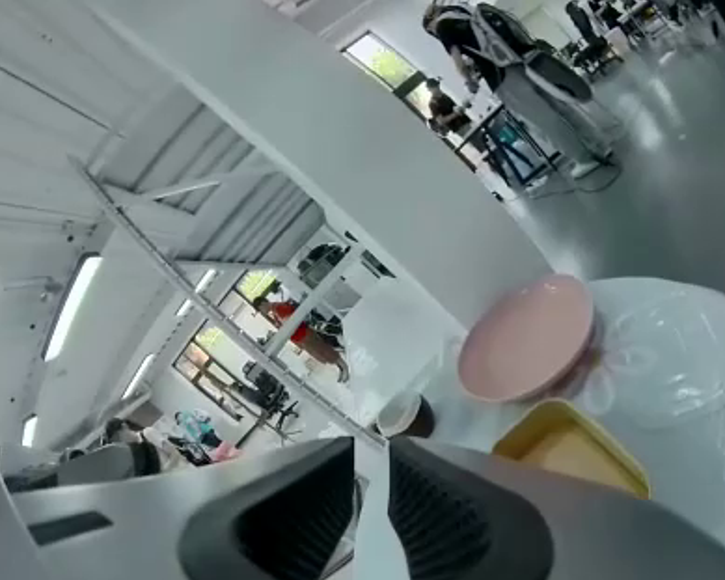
- Distance from camera to point (414, 316): does it exceed 670 millimetres?
- yes
- Who is nearer to the camera, point (517, 202) or point (358, 194)?
- The nearer to the camera, of point (517, 202) and point (358, 194), is point (358, 194).
- How far apart, point to point, are point (517, 202) and point (414, 316)?
- Point (414, 316) lies at a distance from point (517, 202) of about 1691 millimetres.
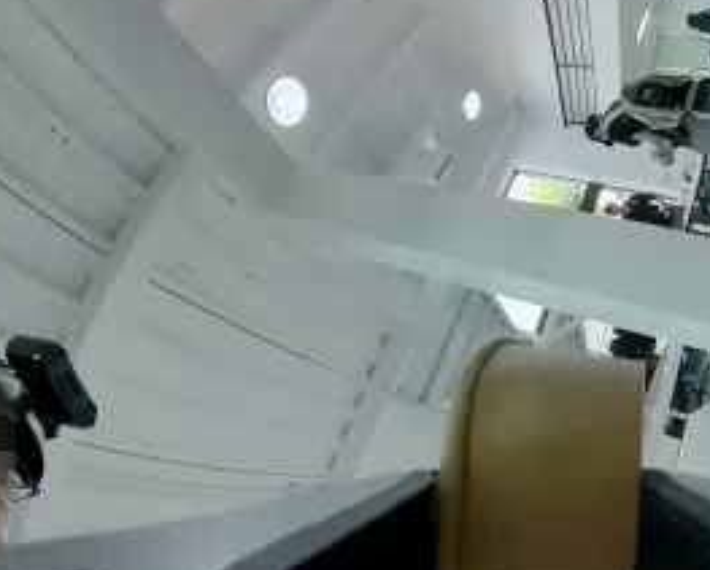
- Distance from camera to point (560, 179): does it exceed 5000 millimetres?
- yes
- Who is nearer to the camera, point (357, 190) or point (692, 398)?
- The nearer to the camera, of point (357, 190) and point (692, 398), is point (357, 190).
- How far apart, point to point, are point (519, 174) and point (357, 190)?
- Point (357, 190) lies at a distance from point (519, 174) of about 6132 millimetres.
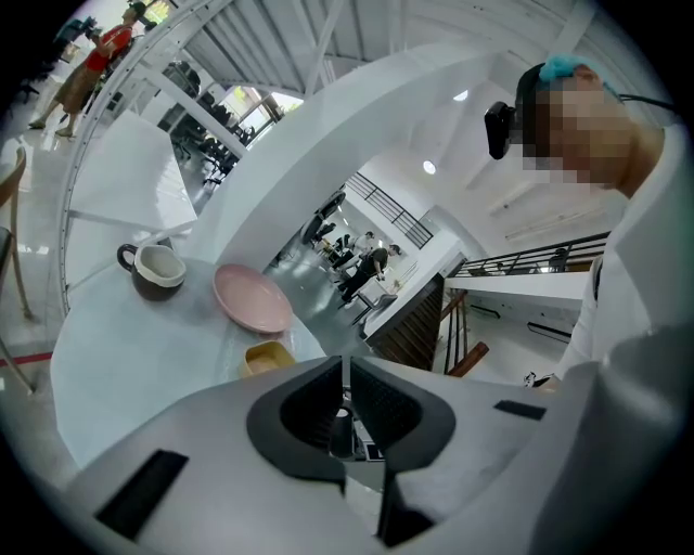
- Distance from camera to point (274, 336): does it exceed 200 millimetres?
- yes
- Who is nearer to the camera, point (423, 364) or point (310, 195)?
- The nearer to the camera, of point (423, 364) and point (310, 195), is point (310, 195).
- How far apart, point to point, are point (464, 158) and point (310, 195)?
- Point (310, 195) lies at a distance from point (464, 158) of about 5691 millimetres.
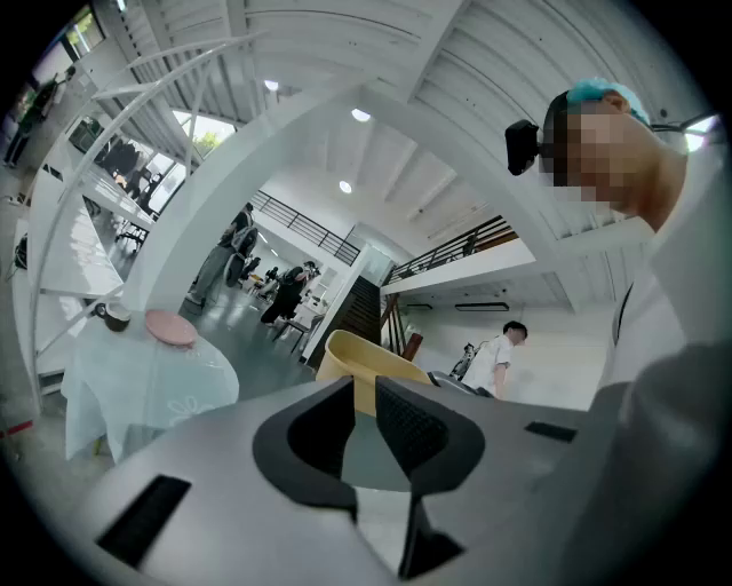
- Distance from camera to point (228, 293): does it exceed 6000 millimetres?
- no
- Who is nearer to the camera, point (403, 335) or point (402, 180)?
- The nearer to the camera, of point (403, 335) and point (402, 180), is point (403, 335).
- How far apart, point to point, are point (228, 293) and point (395, 260)?
- Point (395, 260) lies at a distance from point (228, 293) of about 5319 millimetres.
